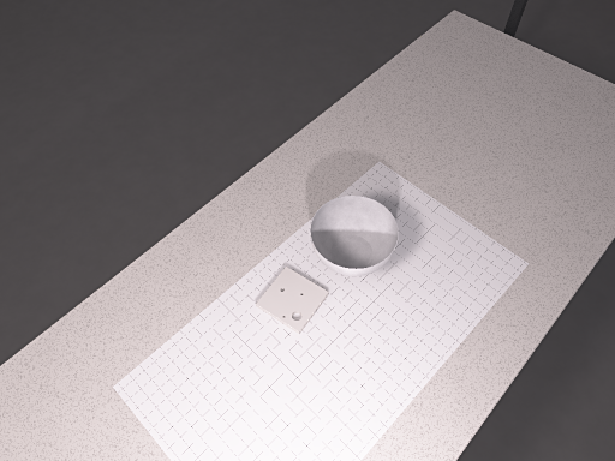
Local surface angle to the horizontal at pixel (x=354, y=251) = 0 deg
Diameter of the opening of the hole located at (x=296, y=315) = 1.8 cm
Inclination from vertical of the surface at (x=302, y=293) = 90 deg
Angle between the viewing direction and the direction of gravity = 33 deg
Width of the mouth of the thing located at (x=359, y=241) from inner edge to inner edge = 15.3 cm
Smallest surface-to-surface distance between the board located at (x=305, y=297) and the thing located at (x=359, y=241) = 3.7 cm
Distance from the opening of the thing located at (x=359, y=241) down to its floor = 7.6 cm
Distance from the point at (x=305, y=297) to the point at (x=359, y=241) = 15.7 cm
